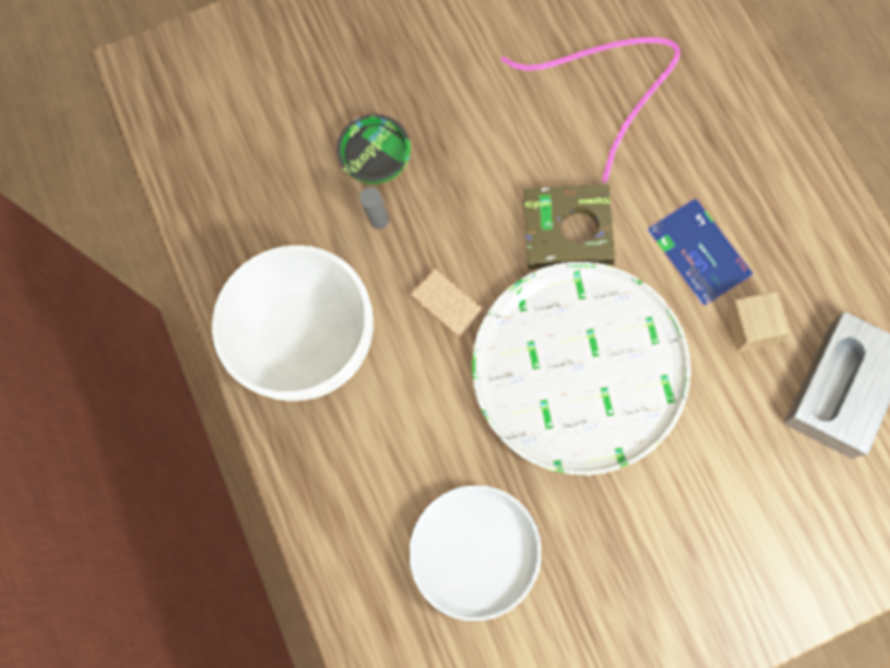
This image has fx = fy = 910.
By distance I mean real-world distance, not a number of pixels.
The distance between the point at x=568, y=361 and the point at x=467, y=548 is 17 cm.
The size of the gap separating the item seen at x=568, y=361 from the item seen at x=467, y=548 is 3 cm.
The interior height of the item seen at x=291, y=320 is 5 cm.
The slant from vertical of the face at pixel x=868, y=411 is 90 degrees.
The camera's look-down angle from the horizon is 74 degrees.
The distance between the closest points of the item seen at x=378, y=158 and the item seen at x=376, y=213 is 2 cm.
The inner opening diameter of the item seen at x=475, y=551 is 10 cm.
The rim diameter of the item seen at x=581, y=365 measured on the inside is 18 cm.
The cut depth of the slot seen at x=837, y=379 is 2 cm.
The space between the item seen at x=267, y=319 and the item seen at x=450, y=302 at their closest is 4 cm.
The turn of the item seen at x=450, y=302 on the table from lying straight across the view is 43 degrees.
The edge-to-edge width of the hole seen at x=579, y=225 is 3 cm.
